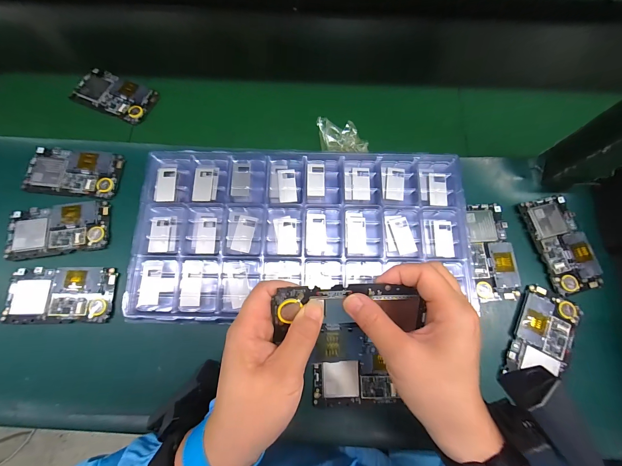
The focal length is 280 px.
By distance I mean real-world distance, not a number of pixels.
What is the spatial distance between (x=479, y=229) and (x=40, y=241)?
572 mm

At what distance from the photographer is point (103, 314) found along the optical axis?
33.5cm

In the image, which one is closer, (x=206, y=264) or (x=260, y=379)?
(x=260, y=379)

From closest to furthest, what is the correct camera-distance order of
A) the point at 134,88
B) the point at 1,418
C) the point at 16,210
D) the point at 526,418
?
1. the point at 526,418
2. the point at 1,418
3. the point at 16,210
4. the point at 134,88

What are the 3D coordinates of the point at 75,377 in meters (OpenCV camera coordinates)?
(-0.275, 0.168, 0.321)

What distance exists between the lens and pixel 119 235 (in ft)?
1.203

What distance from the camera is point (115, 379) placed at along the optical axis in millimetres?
324

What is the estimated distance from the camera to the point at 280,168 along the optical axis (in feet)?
1.142

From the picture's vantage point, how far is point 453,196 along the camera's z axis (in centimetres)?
34.3

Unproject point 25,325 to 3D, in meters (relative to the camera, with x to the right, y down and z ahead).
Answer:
(-0.340, 0.111, 0.329)

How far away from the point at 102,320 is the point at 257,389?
10.57 inches

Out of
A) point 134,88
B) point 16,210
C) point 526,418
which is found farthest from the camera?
point 134,88

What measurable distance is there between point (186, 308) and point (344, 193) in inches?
8.88

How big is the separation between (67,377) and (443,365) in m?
0.403

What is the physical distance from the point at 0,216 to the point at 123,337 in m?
0.235

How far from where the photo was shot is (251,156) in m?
0.350

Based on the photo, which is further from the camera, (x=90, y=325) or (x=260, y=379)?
(x=90, y=325)

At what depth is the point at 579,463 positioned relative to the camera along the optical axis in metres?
0.163

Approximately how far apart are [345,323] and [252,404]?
0.285 feet

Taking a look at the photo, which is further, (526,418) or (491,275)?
(491,275)

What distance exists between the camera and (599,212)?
0.371 meters

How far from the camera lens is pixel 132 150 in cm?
39.8

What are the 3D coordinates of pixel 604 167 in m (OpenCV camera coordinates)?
(0.339, -0.075, 0.319)
